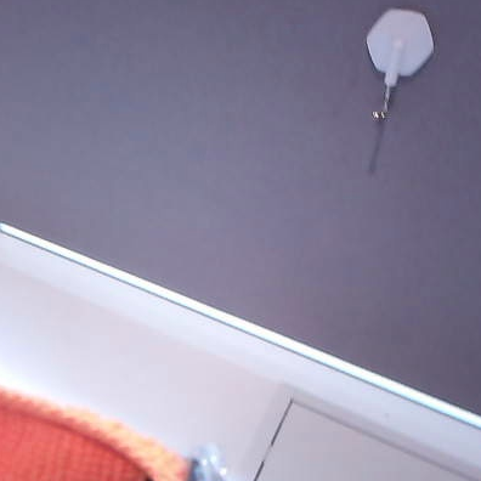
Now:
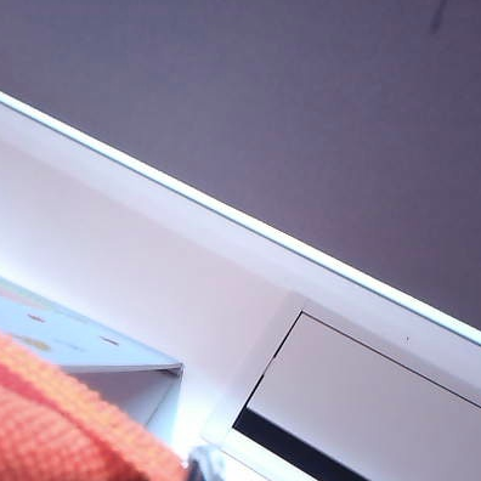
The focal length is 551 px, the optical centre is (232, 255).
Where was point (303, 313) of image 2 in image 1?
[292, 403]
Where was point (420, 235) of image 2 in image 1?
[384, 326]
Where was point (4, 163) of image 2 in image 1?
[19, 290]
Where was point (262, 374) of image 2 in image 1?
[263, 461]
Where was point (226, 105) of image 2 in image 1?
[212, 231]
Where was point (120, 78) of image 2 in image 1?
[120, 213]
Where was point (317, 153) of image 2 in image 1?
[291, 265]
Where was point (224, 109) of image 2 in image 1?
[210, 234]
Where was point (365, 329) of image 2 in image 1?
[348, 412]
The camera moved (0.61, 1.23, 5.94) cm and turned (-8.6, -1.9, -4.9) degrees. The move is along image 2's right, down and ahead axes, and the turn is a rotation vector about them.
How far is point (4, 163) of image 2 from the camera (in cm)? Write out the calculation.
Match in image 1: (19, 290)
Lens distortion: small
Corrected for the turn = (19, 290) rotated by (8.6, 1.9, 4.9) degrees = (40, 190)
Disparity in x = 40 - 4 = 36 px
Pixels from centre = 40 - 232 = -192 px
Depth = (focal length × move right - pixels from centre × move ahead) / disparity = (551 × 0.61 - (-192) × 5.94) / 36 = (336.11 - (-1140.48)) / 36 = 1476.59 / 36 = 41.0 cm
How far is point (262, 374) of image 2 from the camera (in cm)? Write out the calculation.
Match in image 1: (263, 461)
Lens distortion: small
Corrected for the turn = (263, 461) rotated by (8.6, 1.9, 4.9) degrees = (266, 374)
Disparity in x = 266 - 262 = 4 px, too small to triangulate
Depth by eye ≈ 32.6 cm
